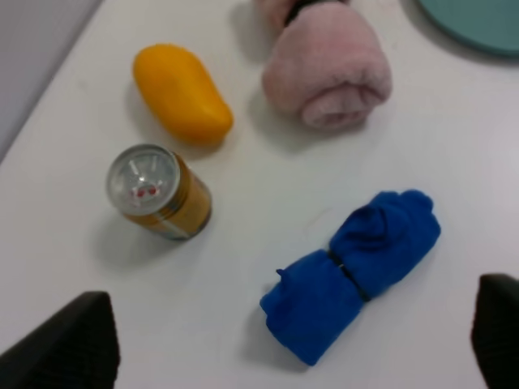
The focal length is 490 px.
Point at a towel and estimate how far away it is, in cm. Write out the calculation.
Pixel: (328, 73)
Edges: (265, 67), (385, 57)
Apparent size = sqrt((385 - 265)^2 + (67 - 57)^2) = 120 px
Real size: about 10.7 cm
Distance = focal length * real size / apparent size = 490 * 10.7 / 120 = 43.7 cm
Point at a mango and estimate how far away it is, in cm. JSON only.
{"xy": [182, 92], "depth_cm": 48.2}
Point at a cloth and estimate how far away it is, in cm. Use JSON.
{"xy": [353, 271], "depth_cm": 39.5}
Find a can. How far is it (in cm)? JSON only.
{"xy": [158, 194], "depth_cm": 40.5}
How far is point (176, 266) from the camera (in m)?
0.489
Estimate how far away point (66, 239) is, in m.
0.527
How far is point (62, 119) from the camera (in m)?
0.578
